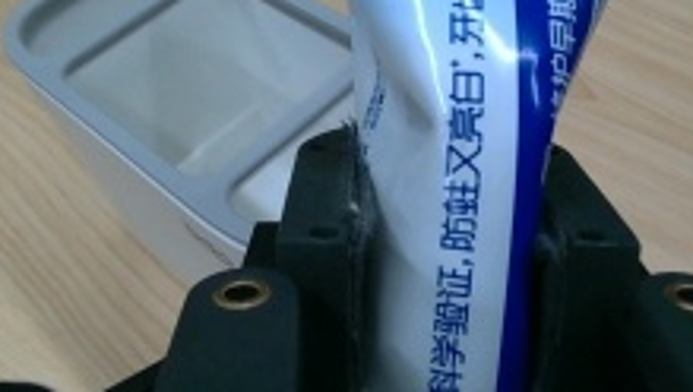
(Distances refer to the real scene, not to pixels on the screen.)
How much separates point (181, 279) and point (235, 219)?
13.6cm

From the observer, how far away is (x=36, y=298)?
0.981 feet

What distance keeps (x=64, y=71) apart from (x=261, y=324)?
0.171 metres

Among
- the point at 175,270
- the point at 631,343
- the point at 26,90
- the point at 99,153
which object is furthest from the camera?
the point at 26,90

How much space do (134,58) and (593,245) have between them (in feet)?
0.630

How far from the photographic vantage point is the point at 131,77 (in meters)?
0.233

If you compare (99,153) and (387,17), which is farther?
(99,153)

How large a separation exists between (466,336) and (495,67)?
3.1 cm

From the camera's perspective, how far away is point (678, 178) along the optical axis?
29.8 cm

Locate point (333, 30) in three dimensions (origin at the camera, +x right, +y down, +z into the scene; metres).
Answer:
(-0.004, -0.052, 0.211)

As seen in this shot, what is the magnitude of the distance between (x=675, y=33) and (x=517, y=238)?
12.77 inches

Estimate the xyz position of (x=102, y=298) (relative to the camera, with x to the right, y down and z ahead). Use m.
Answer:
(-0.102, 0.043, 0.295)

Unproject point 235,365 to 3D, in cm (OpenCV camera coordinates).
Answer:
(-1.0, 1.5, 6.3)

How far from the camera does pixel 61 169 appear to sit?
1.113 feet

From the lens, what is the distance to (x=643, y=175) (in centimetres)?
30.2

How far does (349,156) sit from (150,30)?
0.157 metres

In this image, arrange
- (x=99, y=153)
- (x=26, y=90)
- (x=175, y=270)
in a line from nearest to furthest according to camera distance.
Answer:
(x=99, y=153) < (x=175, y=270) < (x=26, y=90)

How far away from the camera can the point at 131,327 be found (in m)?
0.286

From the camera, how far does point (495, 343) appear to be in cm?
8.0

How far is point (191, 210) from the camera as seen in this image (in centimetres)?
17.7

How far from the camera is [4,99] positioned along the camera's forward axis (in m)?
0.370

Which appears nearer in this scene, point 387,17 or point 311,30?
point 387,17

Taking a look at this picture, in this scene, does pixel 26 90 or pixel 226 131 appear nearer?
pixel 226 131
